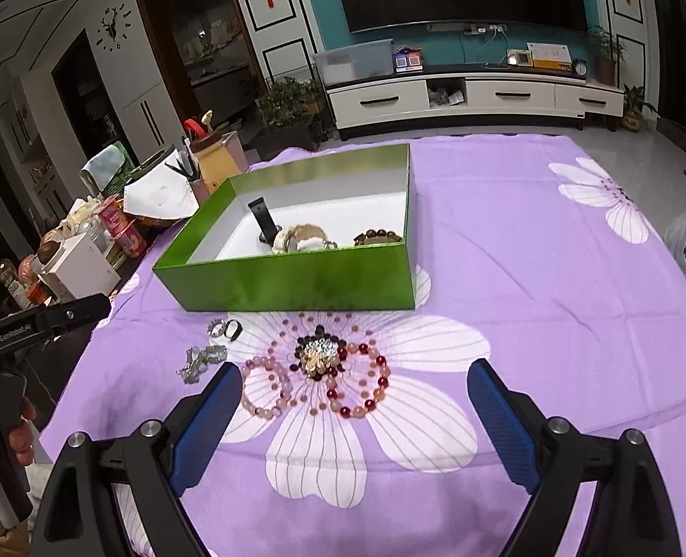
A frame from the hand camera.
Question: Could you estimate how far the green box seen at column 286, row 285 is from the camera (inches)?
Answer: About 10.5 inches.

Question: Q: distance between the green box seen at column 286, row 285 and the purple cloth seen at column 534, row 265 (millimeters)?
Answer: About 237 millimeters.

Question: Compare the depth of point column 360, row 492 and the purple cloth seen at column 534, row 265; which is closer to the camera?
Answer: Point column 360, row 492.

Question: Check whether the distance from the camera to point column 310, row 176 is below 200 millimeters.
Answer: No.

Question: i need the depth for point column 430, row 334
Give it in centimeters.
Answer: About 23.9 centimeters.

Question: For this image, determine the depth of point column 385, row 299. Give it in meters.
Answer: About 0.257 meters.

